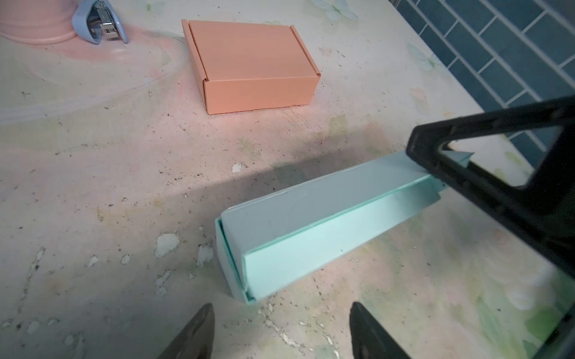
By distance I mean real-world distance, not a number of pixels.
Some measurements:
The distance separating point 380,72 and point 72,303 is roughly 20.6 inches.
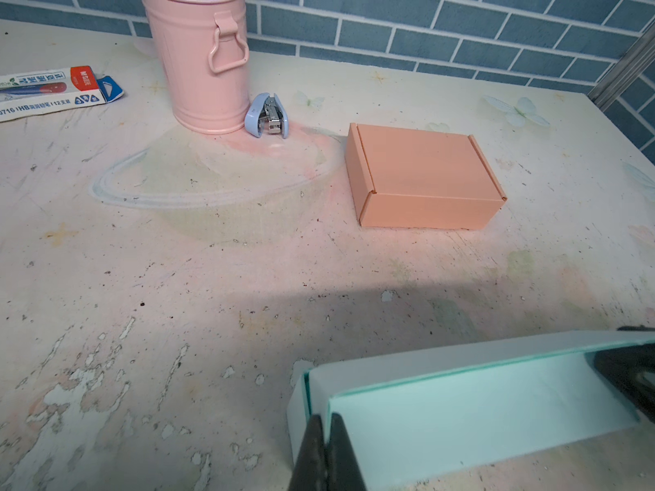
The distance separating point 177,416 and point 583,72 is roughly 34.2 inches.
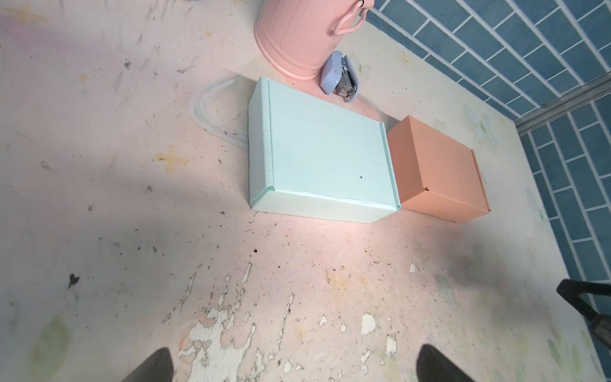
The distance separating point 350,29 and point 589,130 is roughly 30.3 inches.
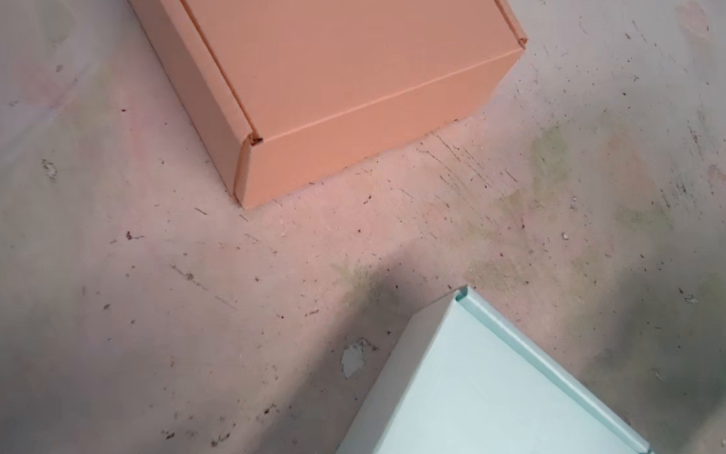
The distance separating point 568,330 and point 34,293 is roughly 9.6 inches.
